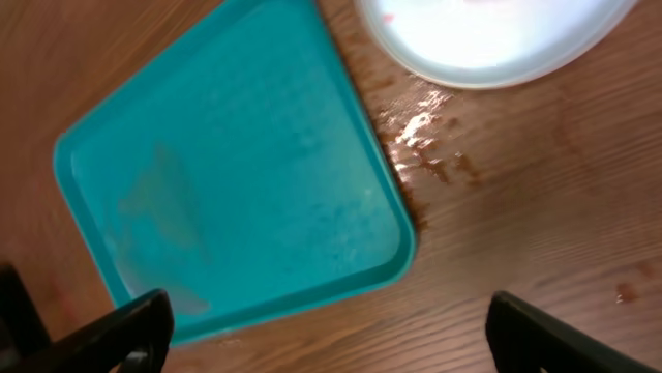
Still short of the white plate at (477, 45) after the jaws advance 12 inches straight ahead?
No.
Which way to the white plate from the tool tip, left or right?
Right.
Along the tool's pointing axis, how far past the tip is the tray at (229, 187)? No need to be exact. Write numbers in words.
Ten inches.
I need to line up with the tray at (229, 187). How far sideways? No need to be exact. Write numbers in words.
Four inches to the left.
